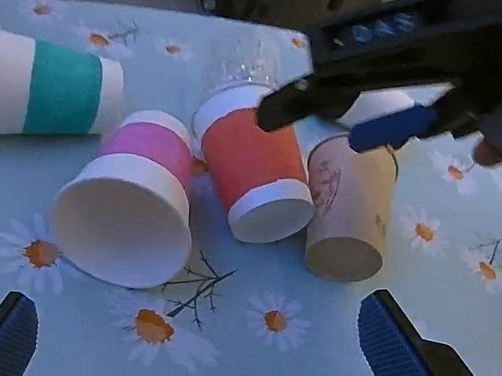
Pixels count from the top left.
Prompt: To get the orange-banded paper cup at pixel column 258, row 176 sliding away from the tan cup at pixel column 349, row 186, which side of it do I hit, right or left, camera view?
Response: right

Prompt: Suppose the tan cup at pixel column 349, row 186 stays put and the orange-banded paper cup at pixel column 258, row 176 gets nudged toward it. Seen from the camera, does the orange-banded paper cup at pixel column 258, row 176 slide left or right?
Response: right

